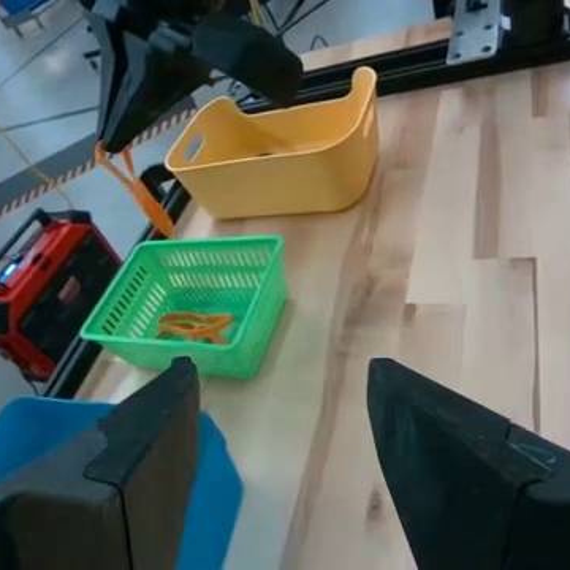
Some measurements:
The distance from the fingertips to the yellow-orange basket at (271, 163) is 36.8 cm.
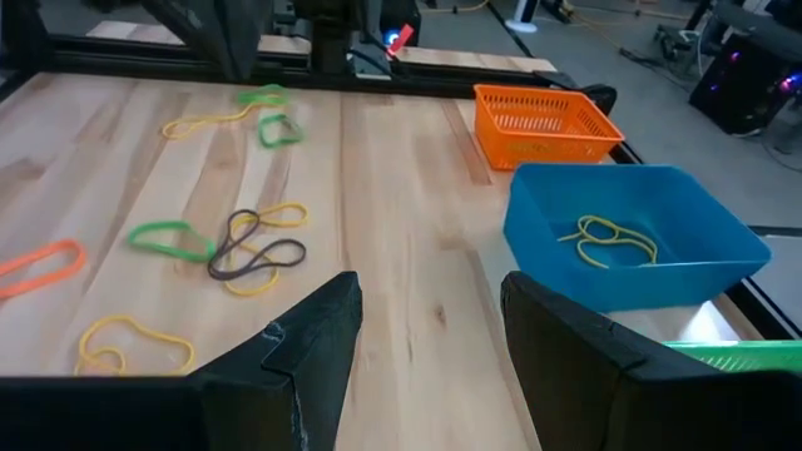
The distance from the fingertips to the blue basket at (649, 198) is 39.7 cm.
